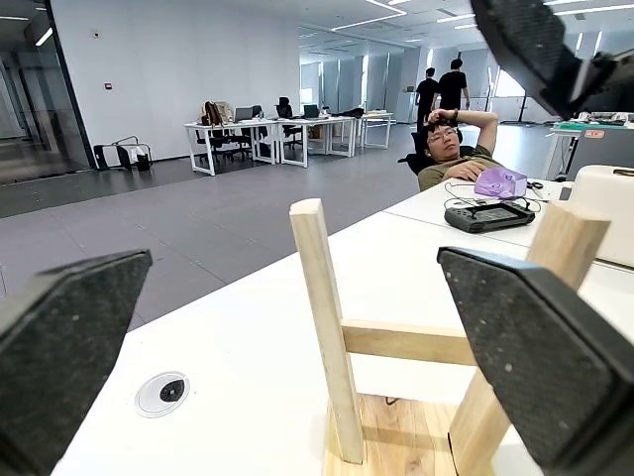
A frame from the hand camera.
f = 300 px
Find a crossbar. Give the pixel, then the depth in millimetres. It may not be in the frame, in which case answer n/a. (403, 343), 191 millimeters
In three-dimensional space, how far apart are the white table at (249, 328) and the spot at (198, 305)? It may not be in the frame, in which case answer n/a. 94 millimeters
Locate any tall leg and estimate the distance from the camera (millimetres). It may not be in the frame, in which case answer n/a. (325, 332), 180 millimeters
